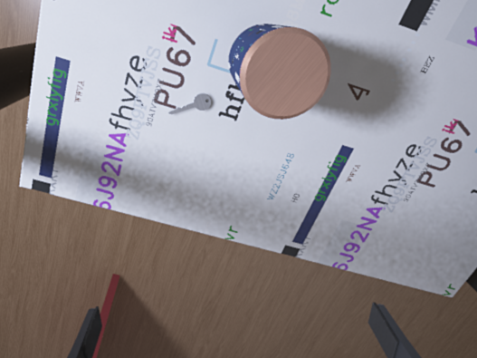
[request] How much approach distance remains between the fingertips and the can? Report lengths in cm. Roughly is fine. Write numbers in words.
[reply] Eighteen centimetres.
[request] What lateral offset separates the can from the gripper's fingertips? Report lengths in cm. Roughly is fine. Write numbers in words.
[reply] Right five centimetres.
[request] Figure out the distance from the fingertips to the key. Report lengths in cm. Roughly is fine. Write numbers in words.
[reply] Twenty-nine centimetres.
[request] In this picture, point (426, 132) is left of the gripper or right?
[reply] Right.
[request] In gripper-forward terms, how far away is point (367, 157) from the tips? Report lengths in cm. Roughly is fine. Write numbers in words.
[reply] Twenty-nine centimetres.
